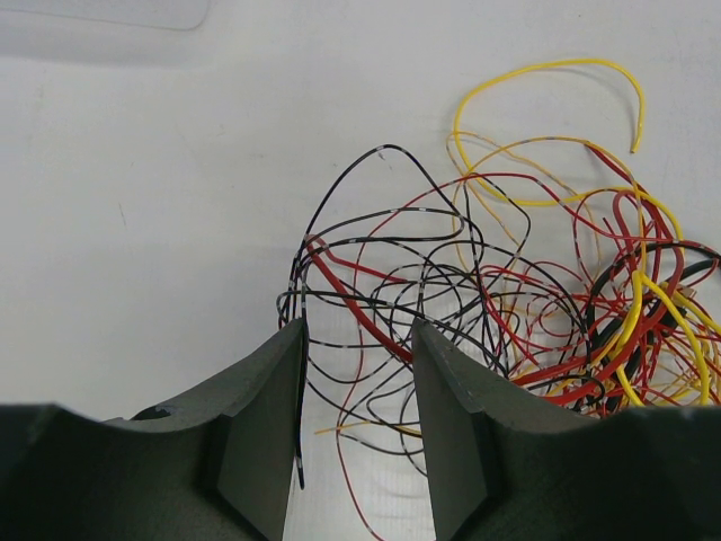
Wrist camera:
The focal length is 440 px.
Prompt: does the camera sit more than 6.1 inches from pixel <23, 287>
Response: yep

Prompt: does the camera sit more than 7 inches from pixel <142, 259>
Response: yep

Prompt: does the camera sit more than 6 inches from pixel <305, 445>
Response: yep

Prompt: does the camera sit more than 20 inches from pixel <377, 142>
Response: nope

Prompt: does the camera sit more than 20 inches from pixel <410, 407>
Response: nope

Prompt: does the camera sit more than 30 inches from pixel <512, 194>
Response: nope

